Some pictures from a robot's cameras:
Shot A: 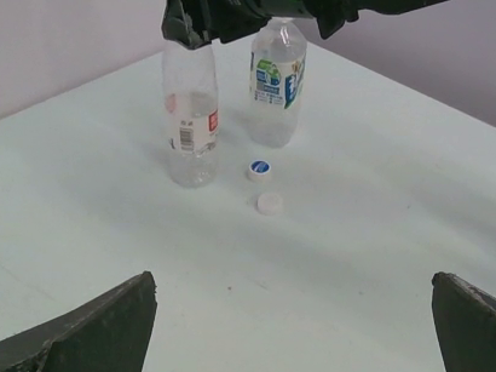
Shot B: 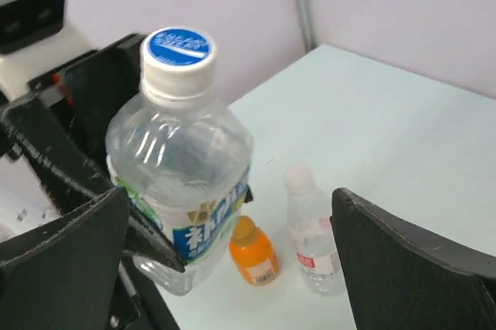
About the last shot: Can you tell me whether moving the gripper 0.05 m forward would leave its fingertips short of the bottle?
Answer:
no
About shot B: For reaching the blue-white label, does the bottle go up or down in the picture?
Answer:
up
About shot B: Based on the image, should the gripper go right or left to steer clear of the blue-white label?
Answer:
right
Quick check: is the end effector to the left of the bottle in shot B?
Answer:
no
